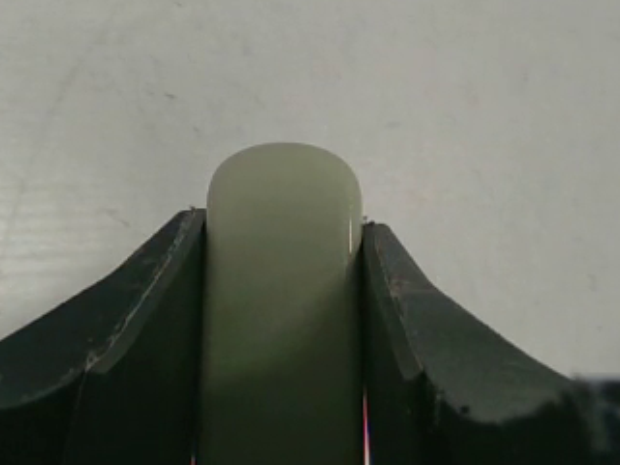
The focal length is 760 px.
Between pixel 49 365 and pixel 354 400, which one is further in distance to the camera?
pixel 354 400

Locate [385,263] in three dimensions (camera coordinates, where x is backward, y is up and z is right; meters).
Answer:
(-0.118, -0.005, 0.012)

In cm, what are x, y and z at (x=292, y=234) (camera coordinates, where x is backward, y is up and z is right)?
(-13.2, 0.0, -0.3)

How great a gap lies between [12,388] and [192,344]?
0.195 feet

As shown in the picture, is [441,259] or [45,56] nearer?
[45,56]

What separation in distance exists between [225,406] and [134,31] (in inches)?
8.28

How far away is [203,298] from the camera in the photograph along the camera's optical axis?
0.132 metres

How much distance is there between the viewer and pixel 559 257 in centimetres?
36.9

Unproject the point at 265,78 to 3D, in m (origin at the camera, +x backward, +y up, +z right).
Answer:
(-0.317, 0.065, -0.019)

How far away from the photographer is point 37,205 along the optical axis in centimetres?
27.8

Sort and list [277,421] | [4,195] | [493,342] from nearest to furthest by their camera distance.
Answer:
[493,342] → [277,421] → [4,195]

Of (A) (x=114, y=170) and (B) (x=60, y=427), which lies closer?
(B) (x=60, y=427)

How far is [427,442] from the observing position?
6.3 cm

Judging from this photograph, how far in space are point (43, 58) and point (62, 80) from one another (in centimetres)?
1.1

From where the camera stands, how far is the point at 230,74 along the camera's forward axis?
312mm

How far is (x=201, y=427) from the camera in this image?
12.6 cm

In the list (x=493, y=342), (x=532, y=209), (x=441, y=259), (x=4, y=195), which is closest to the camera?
(x=493, y=342)

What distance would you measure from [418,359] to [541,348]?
0.970 ft

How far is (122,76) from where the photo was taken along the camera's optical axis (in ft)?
0.964

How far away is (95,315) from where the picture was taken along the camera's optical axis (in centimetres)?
9.5

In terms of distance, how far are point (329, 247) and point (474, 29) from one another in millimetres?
264

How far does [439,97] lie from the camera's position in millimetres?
351

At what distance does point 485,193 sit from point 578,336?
0.083 m
